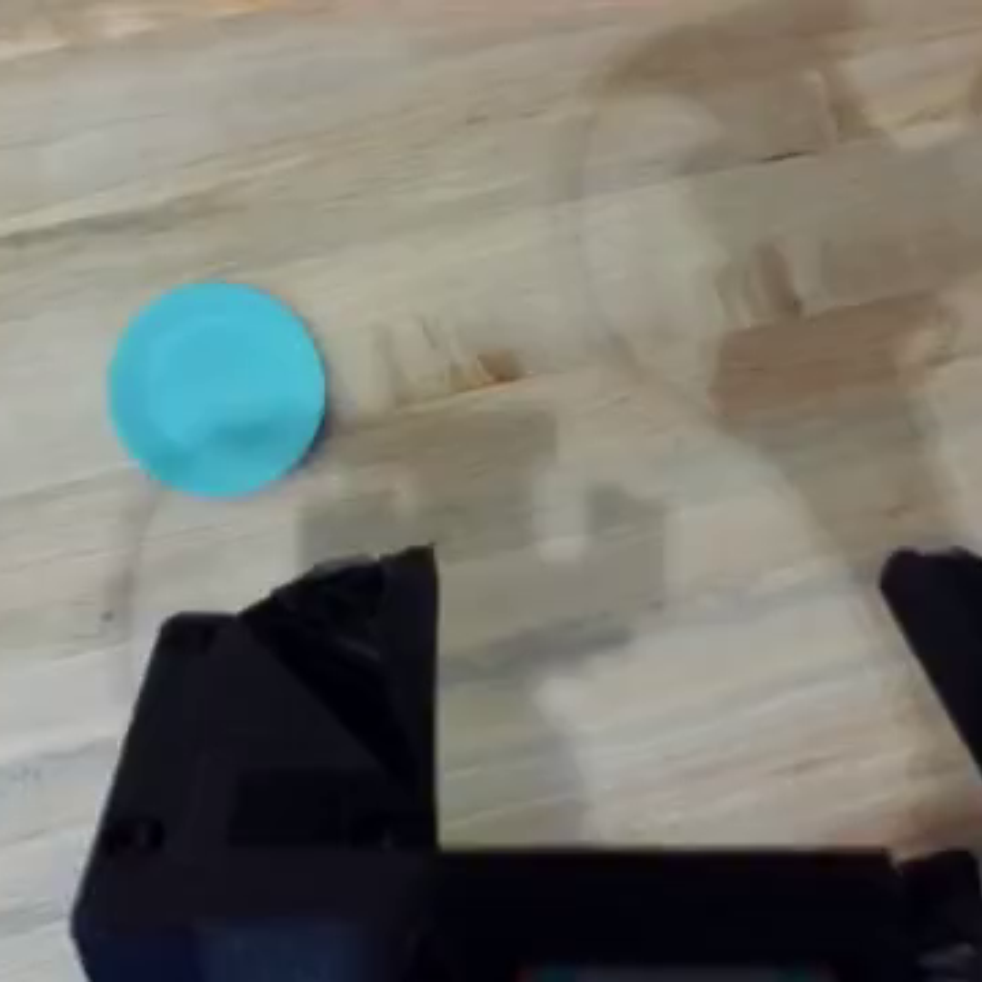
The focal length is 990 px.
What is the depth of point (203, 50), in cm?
54.3
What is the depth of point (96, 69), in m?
0.539
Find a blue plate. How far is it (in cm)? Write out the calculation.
Pixel: (216, 366)
Edges: (110, 390), (323, 390)
Apparent size = 323 − 110 = 213 px
Actual size ≈ 11.4 cm
Depth = focal length × actual size ÷ apparent size = 990 × 11.4 ÷ 213 = 53.0 cm
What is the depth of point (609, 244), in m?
0.558
